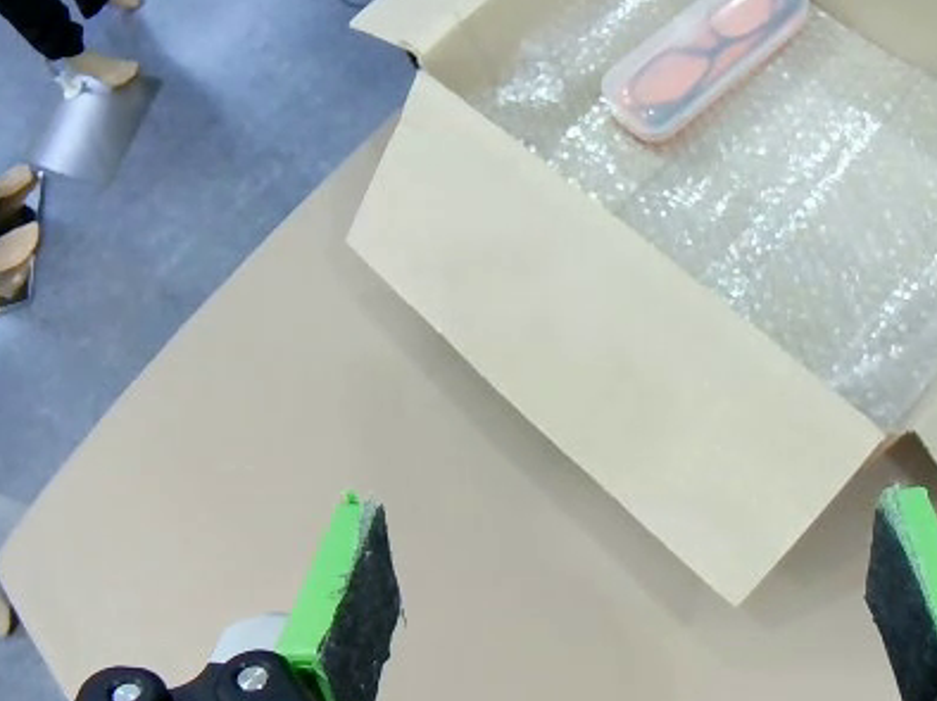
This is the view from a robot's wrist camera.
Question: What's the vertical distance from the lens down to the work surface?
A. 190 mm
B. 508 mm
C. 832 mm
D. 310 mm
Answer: B.

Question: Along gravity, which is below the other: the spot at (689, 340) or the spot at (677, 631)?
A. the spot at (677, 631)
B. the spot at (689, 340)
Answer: A.

